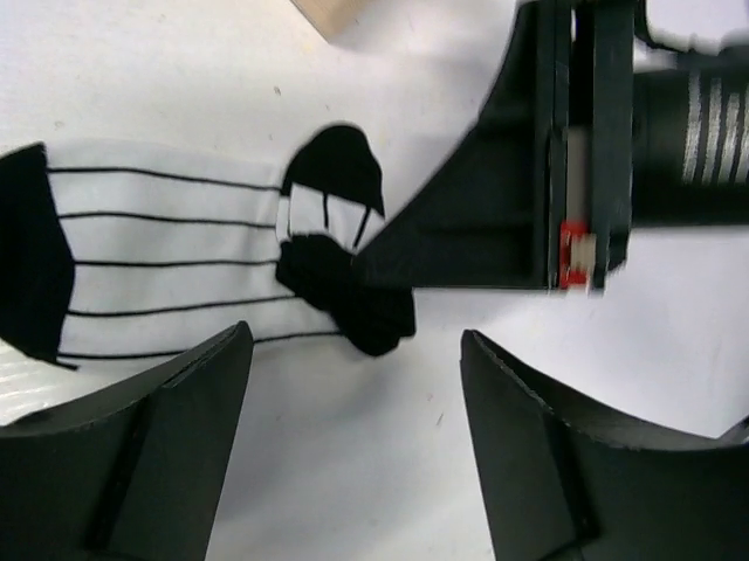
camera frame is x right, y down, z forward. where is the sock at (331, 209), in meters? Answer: (-0.018, -0.032, 0.200)
